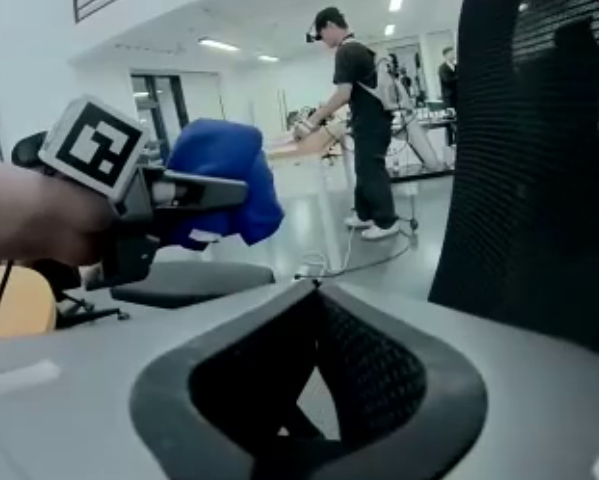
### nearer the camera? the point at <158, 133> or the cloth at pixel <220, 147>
cloth at pixel <220, 147>

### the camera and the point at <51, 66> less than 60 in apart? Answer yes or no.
No

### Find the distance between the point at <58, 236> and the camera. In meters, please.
0.224

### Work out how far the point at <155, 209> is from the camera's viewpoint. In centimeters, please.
26.2

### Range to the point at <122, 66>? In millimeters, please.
3916

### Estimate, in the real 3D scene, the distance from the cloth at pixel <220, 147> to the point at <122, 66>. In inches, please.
211.5

